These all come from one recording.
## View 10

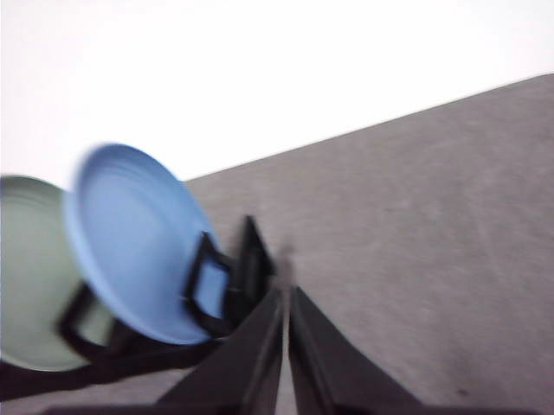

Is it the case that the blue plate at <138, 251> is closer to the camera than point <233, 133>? yep
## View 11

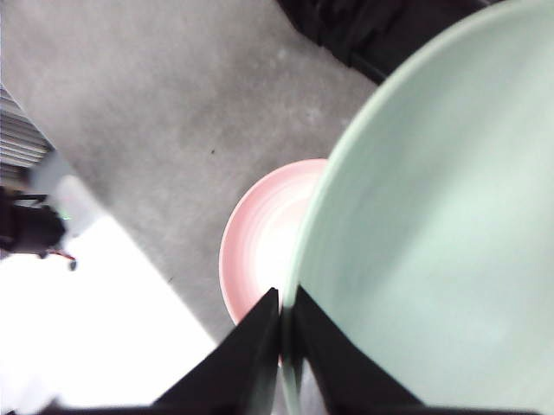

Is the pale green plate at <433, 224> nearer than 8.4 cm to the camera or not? nope
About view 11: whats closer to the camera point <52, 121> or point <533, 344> point <533, 344>
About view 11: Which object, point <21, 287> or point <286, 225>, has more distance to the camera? point <21, 287>
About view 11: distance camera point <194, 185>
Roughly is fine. about 46 cm
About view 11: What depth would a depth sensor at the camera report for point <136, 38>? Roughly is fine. about 53 cm
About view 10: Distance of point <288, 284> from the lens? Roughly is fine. about 43 cm
